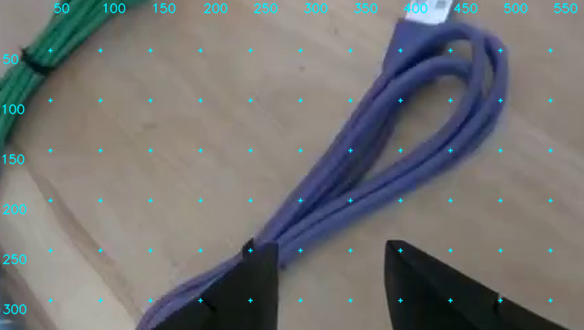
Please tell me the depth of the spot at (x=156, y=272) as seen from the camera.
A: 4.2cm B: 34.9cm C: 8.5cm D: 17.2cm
D: 17.2cm

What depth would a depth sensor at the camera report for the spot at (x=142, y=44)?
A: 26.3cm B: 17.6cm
B: 17.6cm

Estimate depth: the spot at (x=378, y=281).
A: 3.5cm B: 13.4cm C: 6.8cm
B: 13.4cm

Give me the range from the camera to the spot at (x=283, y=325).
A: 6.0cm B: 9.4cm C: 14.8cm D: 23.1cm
C: 14.8cm

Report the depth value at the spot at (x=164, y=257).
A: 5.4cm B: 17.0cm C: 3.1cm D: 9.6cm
B: 17.0cm

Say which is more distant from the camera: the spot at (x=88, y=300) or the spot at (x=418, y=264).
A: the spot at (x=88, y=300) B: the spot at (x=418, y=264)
A: the spot at (x=88, y=300)

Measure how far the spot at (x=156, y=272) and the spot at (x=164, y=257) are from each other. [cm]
0.8cm

